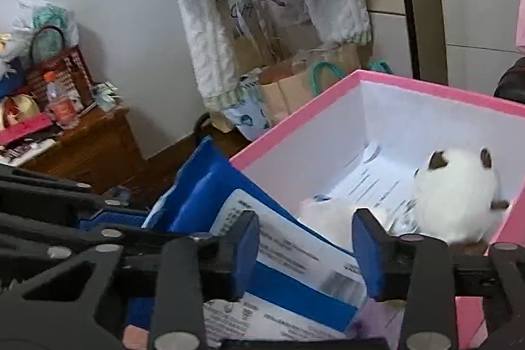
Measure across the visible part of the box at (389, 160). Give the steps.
True size ~ 12.8 cm
Opposite edges: (383, 207), (401, 77)
Size in the image = sqrt((401 - 383)**2 + (207 - 77)**2) = 131 px
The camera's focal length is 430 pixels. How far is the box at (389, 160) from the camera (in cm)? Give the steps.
Depth = focal length * true size / size in the image = 430 * 12.8 / 131 = 42.0 cm
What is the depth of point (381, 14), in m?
1.314
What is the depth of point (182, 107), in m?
1.711
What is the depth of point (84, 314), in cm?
6.1
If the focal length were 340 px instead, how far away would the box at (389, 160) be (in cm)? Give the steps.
Depth = focal length * true size / size in the image = 340 * 12.8 / 131 = 33.2 cm
